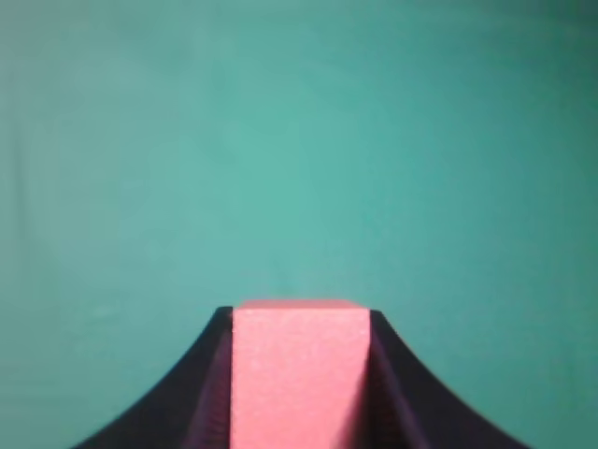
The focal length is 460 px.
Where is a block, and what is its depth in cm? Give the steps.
Position in the image: (300, 351)
Edge pixels: (232, 373), (365, 375)
Apparent size = √((365 - 232)² + (375 - 373)²) = 133 px
Actual size ≈ 3.0 cm
Distance = focal length · actual size / apparent size = 460 · 3.0 / 133 = 10.4 cm
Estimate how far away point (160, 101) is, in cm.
29.0
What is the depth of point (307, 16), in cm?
31.6
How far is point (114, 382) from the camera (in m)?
0.248
